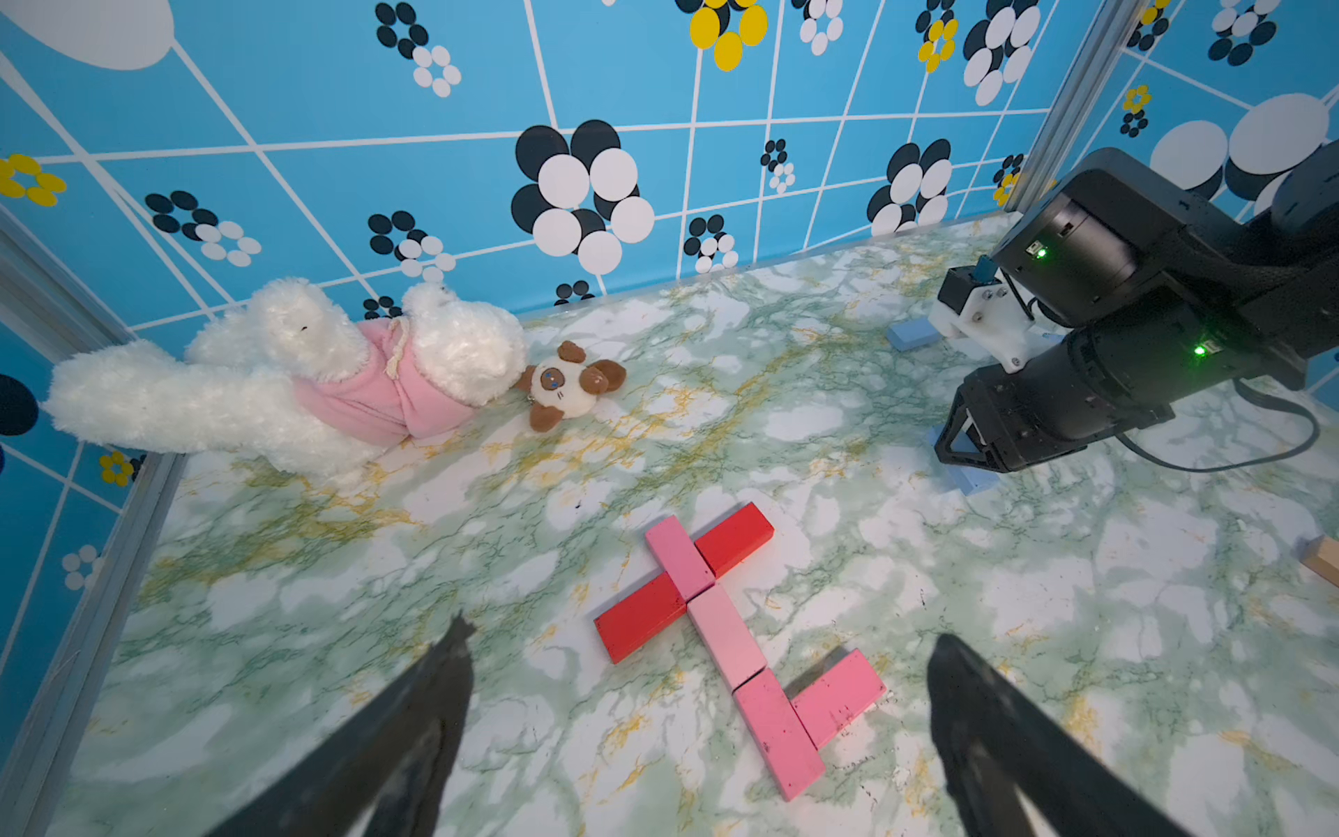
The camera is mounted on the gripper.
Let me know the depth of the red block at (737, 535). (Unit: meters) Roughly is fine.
0.38 m.
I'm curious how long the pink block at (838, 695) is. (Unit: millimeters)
Approximately 59 mm.
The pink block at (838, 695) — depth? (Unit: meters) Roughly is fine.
Roughly 0.31 m from the viewpoint.
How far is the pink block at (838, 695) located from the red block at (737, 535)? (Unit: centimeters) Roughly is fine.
I get 12 cm.
